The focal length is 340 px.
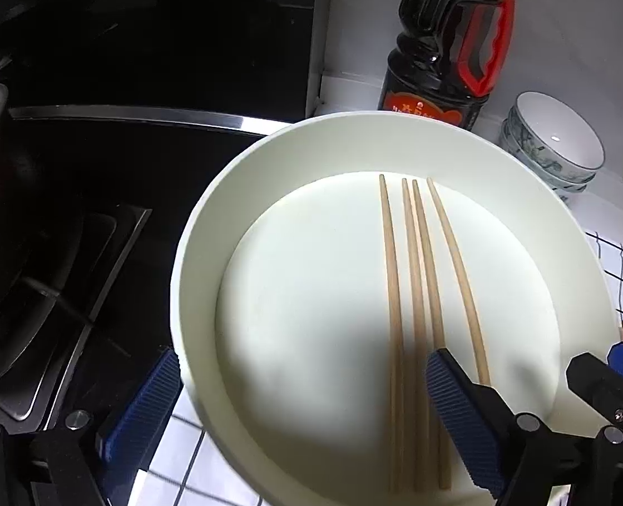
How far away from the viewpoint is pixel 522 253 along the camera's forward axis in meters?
0.26

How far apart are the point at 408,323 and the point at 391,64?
219 millimetres

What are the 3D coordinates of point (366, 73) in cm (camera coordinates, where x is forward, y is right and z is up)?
(35.8, 6.6, 21.0)

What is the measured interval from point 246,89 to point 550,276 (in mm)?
336

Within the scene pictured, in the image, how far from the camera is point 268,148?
220 mm

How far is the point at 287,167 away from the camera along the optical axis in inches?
9.65

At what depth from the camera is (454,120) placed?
26.3 cm

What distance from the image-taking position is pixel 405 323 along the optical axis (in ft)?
0.71

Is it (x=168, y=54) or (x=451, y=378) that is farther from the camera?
(x=168, y=54)

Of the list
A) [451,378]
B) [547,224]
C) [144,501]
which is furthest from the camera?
[547,224]

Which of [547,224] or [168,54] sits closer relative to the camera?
[547,224]

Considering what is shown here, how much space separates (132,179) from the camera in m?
0.30

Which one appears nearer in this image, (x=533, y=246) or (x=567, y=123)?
(x=533, y=246)

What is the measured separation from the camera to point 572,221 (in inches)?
8.24

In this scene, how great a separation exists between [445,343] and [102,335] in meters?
0.24

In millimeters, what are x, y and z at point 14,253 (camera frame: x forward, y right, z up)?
(159, -192, 0)

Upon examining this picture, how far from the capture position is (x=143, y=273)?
0.25 meters

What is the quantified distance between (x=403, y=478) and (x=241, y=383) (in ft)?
0.37

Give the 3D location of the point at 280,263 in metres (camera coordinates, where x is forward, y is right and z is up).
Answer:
(0.232, -0.021, -0.007)

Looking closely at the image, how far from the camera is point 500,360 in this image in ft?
0.68

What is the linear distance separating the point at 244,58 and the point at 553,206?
30.6 cm

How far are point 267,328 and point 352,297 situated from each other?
0.197ft

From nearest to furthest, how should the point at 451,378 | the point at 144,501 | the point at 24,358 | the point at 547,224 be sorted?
the point at 451,378, the point at 144,501, the point at 24,358, the point at 547,224
